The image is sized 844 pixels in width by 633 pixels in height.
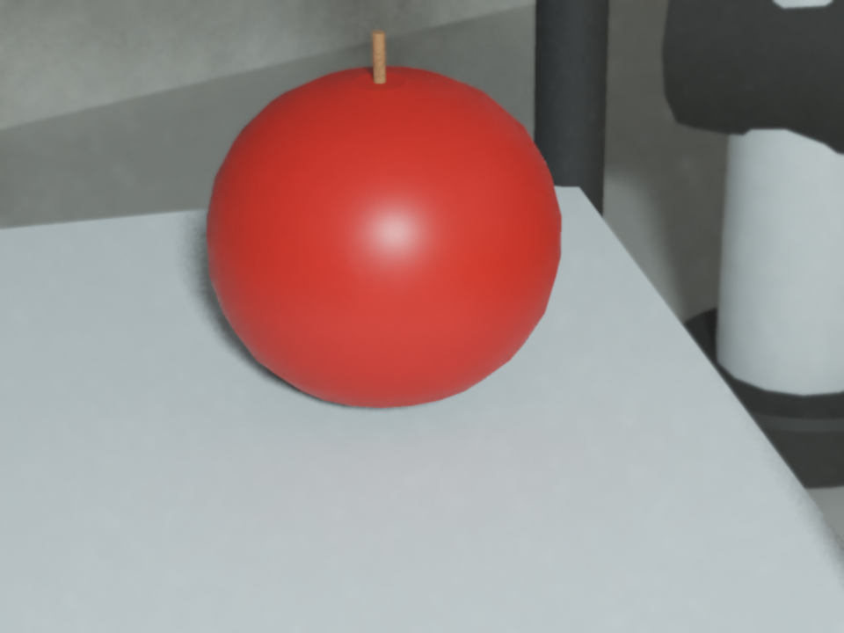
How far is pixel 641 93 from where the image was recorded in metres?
1.27

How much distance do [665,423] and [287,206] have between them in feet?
0.30

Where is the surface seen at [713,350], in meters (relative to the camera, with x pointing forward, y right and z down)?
(0.865, 0.134, 0.016)

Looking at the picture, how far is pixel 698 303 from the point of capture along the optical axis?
3.239ft

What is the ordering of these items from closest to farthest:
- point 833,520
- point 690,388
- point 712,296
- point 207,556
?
point 207,556 < point 690,388 < point 833,520 < point 712,296

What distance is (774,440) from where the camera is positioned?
2.660ft

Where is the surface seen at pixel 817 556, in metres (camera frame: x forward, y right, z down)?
(0.343, 0.072, 0.044)

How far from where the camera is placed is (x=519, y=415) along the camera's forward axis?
0.39 m

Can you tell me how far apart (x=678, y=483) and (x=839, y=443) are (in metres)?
0.46

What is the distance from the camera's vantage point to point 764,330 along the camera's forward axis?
0.82 m

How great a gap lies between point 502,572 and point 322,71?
3.327 feet

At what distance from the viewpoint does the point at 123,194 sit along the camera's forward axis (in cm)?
113.2

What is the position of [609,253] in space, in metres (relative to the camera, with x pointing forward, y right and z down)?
(0.462, 0.046, -0.015)

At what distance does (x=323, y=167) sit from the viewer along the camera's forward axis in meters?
0.36

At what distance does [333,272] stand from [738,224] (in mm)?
485

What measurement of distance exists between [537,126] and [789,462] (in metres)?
0.36

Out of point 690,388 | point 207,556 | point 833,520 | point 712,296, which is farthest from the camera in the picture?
point 712,296

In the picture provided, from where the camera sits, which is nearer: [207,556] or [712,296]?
[207,556]

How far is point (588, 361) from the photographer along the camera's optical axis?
412mm

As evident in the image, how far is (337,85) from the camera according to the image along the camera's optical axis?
0.38 metres

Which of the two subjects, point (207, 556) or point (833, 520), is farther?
point (833, 520)

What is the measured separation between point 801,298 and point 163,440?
0.48m

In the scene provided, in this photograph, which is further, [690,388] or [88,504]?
[690,388]
